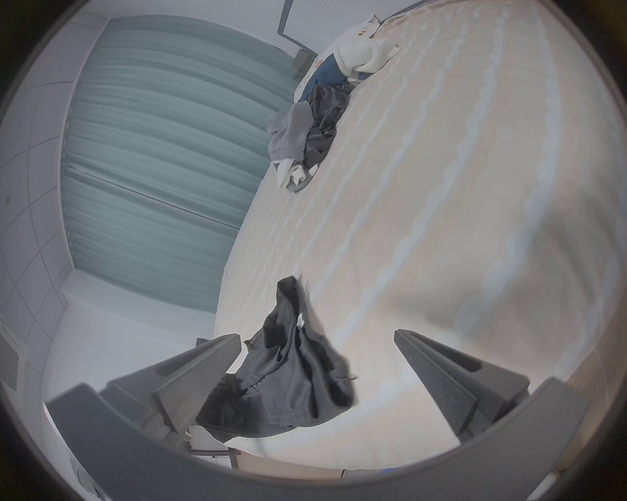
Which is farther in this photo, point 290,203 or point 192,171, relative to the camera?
point 192,171

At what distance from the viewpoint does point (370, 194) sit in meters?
0.198

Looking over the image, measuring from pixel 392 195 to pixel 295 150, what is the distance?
250mm

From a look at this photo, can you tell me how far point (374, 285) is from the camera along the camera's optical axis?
0.157m

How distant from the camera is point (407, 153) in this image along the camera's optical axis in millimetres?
162

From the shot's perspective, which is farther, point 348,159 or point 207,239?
point 207,239

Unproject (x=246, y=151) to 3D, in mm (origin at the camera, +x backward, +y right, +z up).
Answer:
(-1319, -596, 891)

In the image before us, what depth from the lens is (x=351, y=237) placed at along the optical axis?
206 millimetres

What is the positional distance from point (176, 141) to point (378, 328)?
186.0cm

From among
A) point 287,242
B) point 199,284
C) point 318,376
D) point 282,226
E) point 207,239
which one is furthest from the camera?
point 199,284

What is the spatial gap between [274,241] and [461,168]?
0.417 metres

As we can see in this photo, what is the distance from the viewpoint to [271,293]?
365mm

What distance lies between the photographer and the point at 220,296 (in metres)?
1.240

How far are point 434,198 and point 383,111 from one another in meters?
0.201

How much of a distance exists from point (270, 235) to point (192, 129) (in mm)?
1448

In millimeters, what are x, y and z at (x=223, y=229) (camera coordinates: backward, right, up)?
(-1687, -965, 228)

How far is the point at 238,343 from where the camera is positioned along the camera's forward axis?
3.35 inches

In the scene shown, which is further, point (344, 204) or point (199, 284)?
point (199, 284)

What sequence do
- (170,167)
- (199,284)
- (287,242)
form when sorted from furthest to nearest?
(199,284) > (170,167) > (287,242)

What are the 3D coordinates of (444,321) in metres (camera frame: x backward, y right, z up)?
(-0.095, 0.092, -0.049)

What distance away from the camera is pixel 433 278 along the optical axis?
0.112 m

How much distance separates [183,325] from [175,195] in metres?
1.807

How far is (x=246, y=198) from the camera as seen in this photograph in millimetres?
1576
